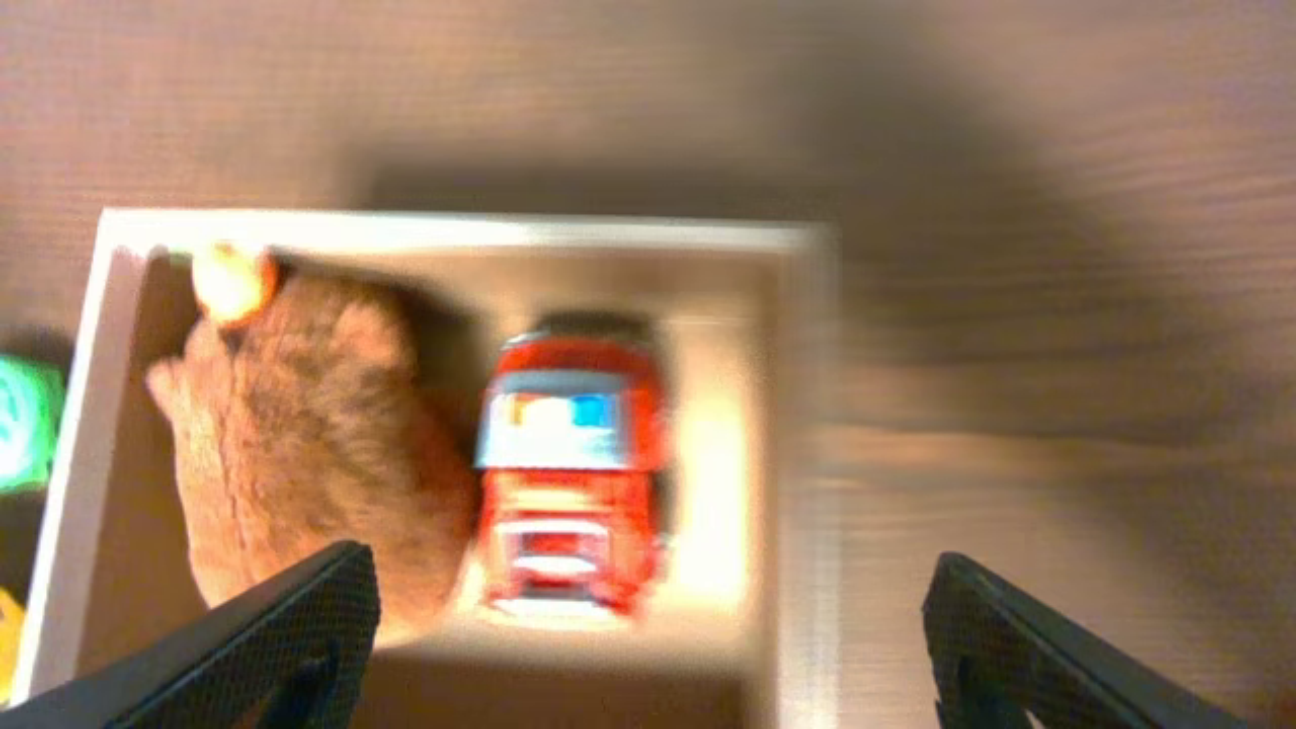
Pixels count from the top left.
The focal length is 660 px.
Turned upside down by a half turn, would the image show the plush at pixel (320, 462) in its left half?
no
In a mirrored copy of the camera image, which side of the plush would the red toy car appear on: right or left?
left
